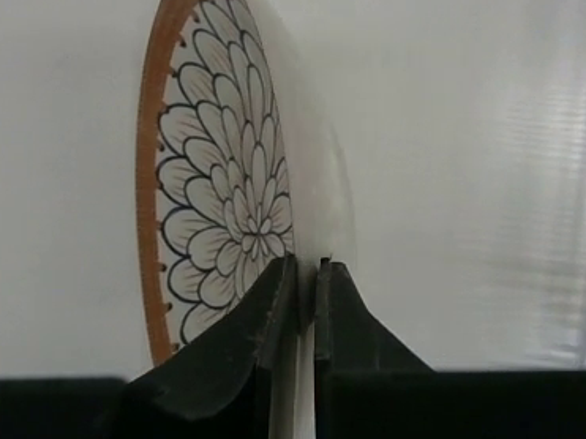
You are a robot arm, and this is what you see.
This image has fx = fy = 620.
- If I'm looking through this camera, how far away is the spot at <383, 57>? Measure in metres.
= 0.288
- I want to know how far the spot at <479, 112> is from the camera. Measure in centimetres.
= 28.2
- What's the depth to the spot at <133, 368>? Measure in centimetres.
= 35.1
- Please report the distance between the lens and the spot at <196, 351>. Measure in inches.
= 3.5
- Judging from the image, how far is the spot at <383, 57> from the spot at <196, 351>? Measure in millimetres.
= 228
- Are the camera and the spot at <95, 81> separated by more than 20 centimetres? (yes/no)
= Yes.
